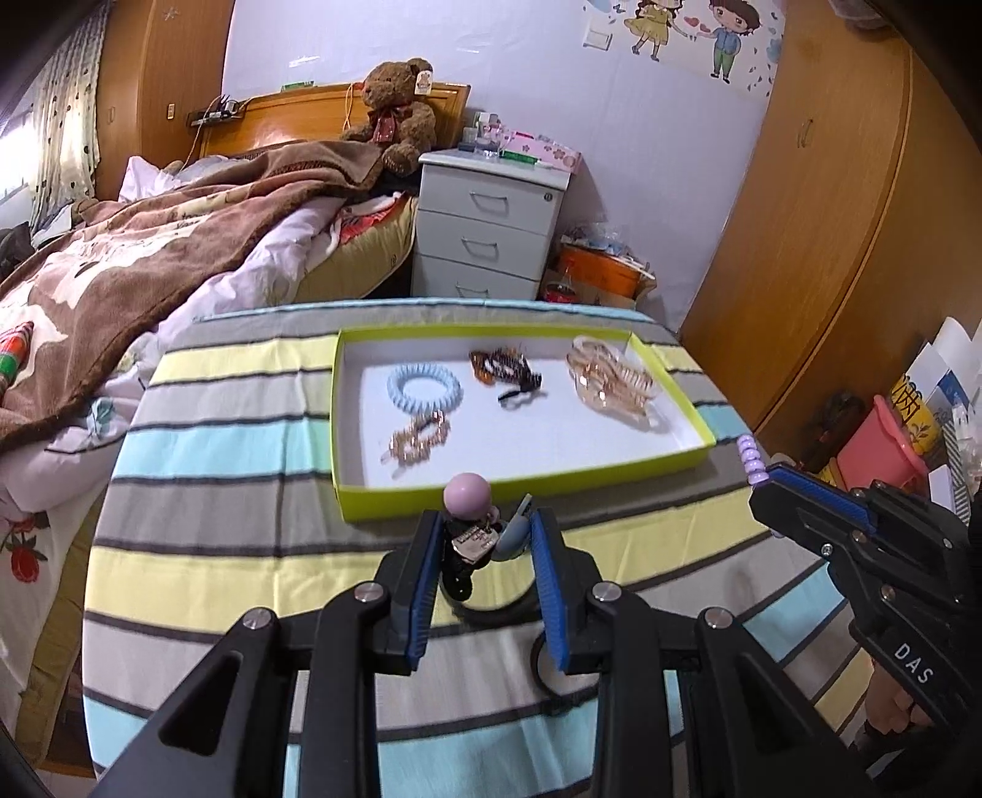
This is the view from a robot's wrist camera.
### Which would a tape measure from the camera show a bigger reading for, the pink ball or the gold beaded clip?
The gold beaded clip

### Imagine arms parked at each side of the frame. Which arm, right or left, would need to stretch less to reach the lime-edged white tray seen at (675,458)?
Right

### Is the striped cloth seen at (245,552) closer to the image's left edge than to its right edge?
Yes

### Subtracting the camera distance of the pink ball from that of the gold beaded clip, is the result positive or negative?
Positive

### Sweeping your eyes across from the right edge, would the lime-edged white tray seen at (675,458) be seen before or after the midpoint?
Before

